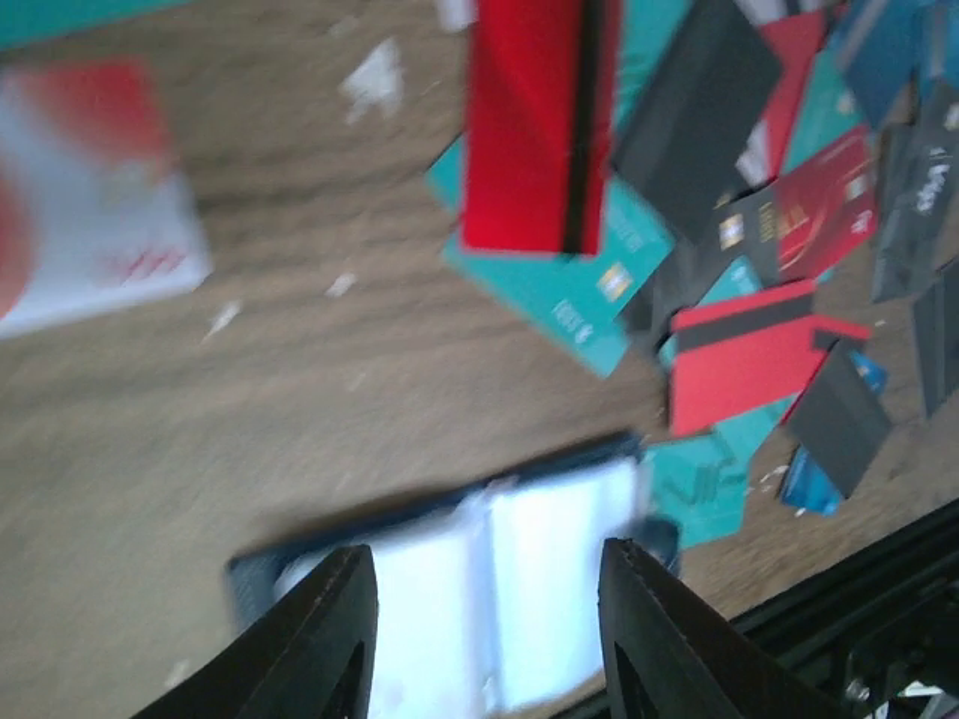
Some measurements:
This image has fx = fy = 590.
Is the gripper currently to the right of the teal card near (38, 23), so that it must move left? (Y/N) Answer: Y
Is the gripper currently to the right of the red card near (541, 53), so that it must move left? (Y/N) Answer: N
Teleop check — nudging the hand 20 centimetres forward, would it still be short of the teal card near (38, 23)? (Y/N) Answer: N
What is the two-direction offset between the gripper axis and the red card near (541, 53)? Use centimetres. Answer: 1.7 right / 8.3 up
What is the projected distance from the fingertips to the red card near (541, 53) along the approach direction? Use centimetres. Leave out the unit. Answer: 13.4
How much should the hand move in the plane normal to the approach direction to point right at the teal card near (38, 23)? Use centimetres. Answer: 9.9 left / 8.6 up
